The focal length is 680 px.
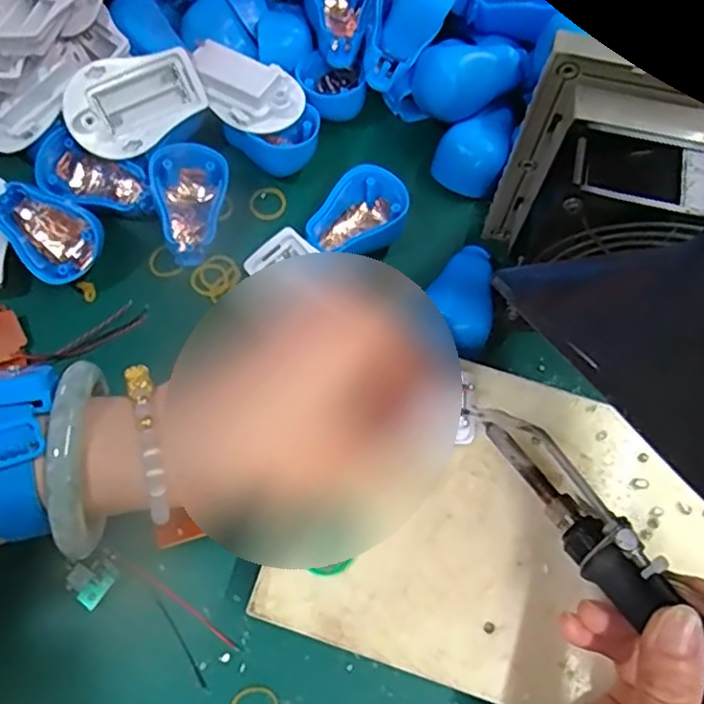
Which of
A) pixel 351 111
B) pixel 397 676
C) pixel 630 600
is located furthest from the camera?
pixel 351 111

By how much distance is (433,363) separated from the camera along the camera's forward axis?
0.914 feet

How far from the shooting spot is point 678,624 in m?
0.232

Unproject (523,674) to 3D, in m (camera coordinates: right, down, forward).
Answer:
(0.076, 0.143, 0.300)

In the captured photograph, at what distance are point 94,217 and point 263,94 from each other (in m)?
0.124

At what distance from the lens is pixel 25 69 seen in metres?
0.395

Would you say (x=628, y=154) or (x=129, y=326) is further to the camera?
(x=129, y=326)

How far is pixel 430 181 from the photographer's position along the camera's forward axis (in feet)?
1.451

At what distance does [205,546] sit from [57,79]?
0.284m

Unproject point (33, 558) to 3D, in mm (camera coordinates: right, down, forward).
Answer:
(-161, 104, 341)

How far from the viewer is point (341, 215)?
1.373 feet

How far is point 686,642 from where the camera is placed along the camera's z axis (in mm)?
230

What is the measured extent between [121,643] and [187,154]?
27.0 cm

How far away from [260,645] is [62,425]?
17.8 centimetres

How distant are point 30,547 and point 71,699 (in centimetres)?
7.6

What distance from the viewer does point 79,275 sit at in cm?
39.2

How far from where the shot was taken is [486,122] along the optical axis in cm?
42.5

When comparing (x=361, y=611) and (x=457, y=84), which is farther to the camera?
(x=457, y=84)

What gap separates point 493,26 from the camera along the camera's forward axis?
41.8 centimetres

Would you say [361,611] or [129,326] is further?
[129,326]

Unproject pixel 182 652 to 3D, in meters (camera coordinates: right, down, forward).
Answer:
(-0.084, 0.148, 0.333)

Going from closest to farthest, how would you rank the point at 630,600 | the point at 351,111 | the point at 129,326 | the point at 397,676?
the point at 630,600, the point at 397,676, the point at 129,326, the point at 351,111
